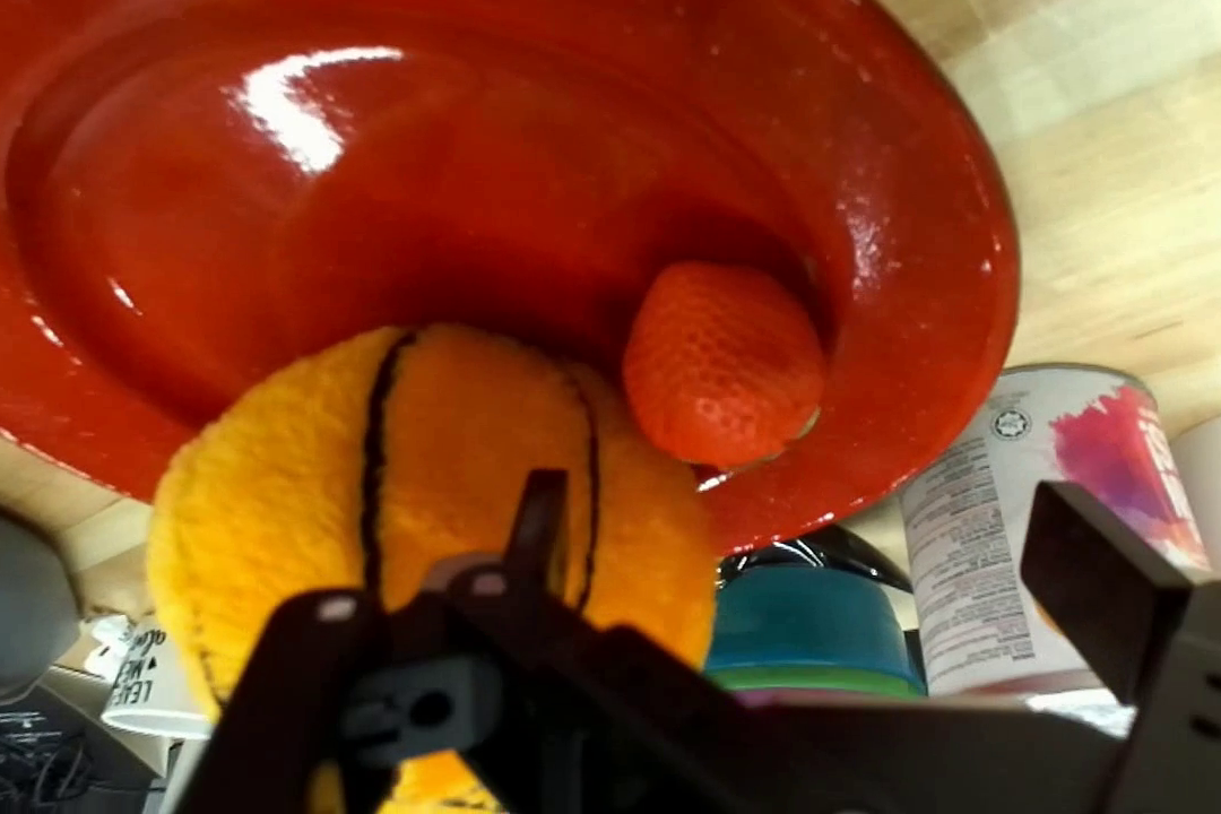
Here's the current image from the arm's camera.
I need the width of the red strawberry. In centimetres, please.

4.1

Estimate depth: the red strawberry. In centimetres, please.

16.0

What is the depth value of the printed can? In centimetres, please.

20.2

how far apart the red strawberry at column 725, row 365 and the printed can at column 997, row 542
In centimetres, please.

9.1

